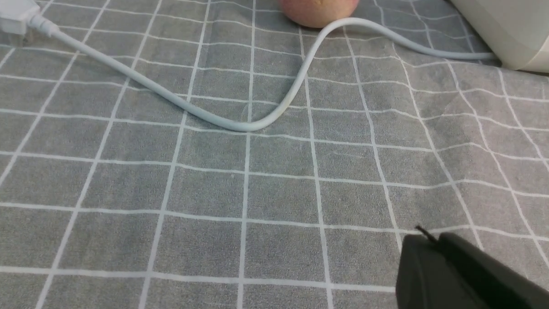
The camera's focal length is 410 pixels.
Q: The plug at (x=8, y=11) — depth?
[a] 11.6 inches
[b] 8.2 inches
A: a
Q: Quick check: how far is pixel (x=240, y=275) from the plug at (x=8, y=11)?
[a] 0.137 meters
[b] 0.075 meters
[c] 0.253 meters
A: c
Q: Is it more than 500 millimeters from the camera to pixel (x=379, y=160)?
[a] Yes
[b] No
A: b
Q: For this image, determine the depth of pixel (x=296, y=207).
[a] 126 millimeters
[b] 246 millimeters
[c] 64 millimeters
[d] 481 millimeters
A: b
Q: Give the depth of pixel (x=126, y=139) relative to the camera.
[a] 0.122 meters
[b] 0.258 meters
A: b
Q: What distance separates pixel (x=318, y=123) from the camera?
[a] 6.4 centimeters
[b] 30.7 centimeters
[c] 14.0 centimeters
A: b
